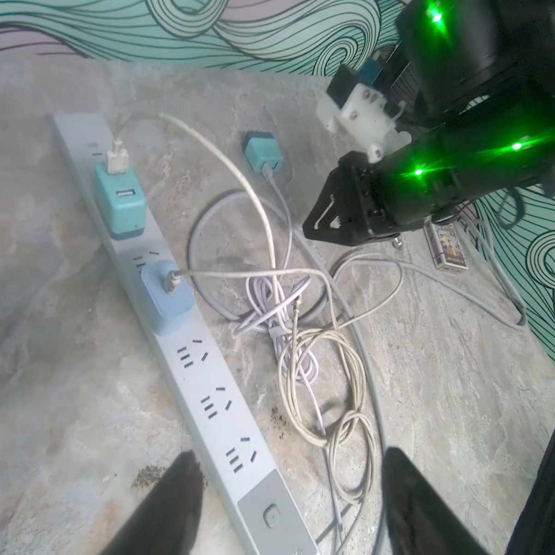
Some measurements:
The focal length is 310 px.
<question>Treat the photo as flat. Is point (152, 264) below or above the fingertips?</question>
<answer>above</answer>
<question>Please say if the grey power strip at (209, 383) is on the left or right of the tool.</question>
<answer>left</answer>
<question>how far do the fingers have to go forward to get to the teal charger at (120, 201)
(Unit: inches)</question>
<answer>7 inches</answer>
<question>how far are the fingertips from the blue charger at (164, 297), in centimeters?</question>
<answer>16 centimeters</answer>
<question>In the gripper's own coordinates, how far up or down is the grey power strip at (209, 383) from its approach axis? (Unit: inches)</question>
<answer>4 inches down</answer>
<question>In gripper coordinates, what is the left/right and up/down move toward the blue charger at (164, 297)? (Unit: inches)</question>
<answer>4 inches left, then 1 inch down</answer>
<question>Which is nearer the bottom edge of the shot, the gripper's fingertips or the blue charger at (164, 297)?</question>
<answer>the gripper's fingertips</answer>
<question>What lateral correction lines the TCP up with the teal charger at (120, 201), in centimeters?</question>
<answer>12 centimeters left</answer>
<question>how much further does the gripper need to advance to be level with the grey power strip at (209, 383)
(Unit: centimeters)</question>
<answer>13 centimeters</answer>
